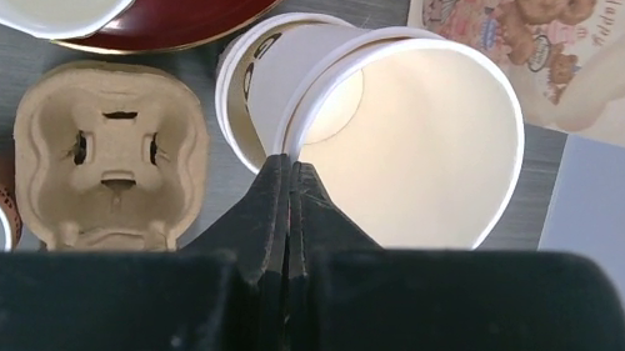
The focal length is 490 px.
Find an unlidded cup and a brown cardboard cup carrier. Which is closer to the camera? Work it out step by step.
Unlidded cup: at (403, 116), depth ≈ 20.7 cm
Brown cardboard cup carrier: at (111, 135), depth ≈ 31.5 cm
Comparison: 20.7 < 31.5
Closer to the camera: unlidded cup
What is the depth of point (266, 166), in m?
0.132
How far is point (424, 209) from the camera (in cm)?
19.0
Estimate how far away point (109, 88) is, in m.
0.274
